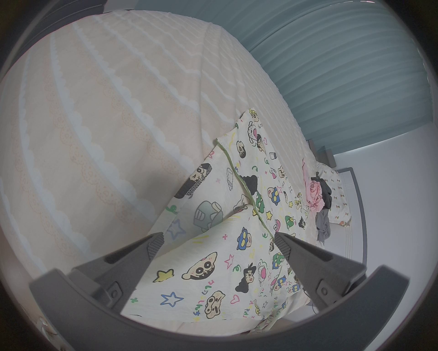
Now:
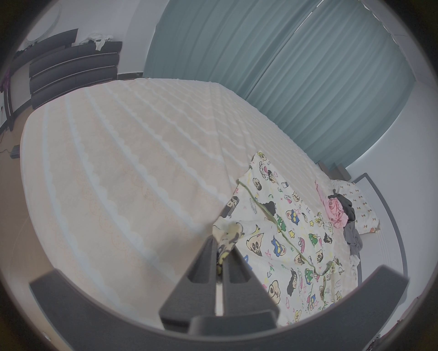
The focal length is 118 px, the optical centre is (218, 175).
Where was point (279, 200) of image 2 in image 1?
[263, 173]
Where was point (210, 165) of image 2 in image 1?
[178, 113]
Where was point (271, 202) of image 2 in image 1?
[253, 176]
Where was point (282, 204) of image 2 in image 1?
[266, 179]
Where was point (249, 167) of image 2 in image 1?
[235, 125]
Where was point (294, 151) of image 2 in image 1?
[289, 121]
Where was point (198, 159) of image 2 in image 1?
[161, 103]
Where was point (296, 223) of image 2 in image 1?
[276, 203]
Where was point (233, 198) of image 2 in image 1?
[201, 167]
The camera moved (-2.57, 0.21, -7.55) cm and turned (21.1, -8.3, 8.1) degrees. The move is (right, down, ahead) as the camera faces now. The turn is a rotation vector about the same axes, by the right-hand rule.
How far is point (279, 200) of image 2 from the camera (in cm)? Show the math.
Match in image 1: (263, 173)
Lens distortion: too large to triangulate
Depth ≈ 32.6 cm
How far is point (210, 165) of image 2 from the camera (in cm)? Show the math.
Match in image 1: (178, 113)
Lens distortion: too large to triangulate
Depth ≈ 26.7 cm
